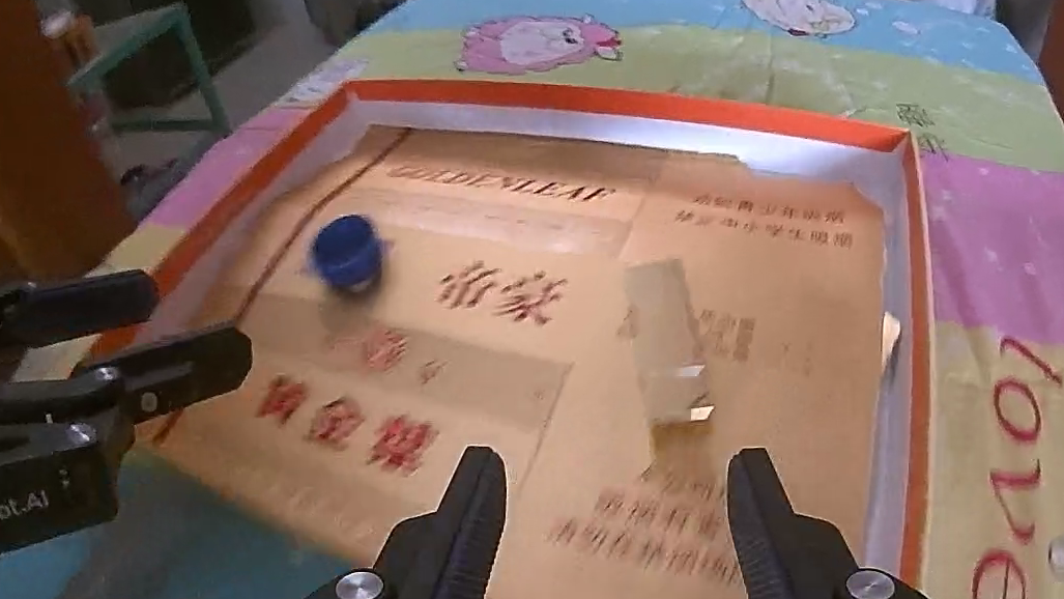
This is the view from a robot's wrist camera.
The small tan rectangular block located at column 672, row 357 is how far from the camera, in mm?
~194 mm
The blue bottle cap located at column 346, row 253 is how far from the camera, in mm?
~245 mm
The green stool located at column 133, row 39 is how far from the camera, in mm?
~1066 mm
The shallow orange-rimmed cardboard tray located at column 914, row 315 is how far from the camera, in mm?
~197 mm
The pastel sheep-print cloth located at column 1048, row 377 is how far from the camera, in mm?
~202 mm
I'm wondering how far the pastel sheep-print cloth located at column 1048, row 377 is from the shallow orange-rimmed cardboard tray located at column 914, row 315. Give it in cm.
~6.9 cm
